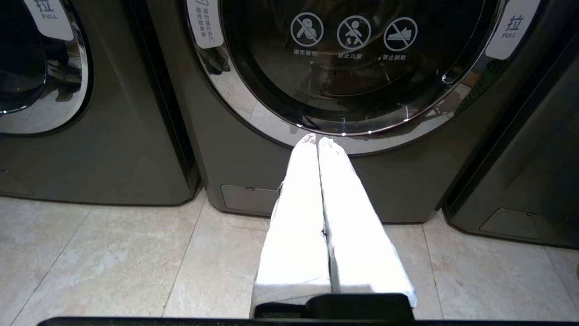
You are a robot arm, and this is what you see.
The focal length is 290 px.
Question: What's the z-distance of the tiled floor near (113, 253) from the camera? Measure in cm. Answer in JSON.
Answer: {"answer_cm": 79.6}

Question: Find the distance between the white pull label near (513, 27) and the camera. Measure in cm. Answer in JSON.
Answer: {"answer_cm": 44.3}

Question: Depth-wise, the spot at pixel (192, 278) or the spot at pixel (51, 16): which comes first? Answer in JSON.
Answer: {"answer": "spot at pixel (51, 16)"}

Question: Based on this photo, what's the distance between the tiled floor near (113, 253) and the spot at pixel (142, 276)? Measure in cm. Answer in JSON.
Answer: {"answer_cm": 11.6}

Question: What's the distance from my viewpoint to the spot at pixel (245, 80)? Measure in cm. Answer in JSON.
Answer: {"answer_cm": 52.6}

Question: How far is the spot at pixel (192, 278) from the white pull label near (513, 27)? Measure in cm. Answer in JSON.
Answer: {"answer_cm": 82.7}

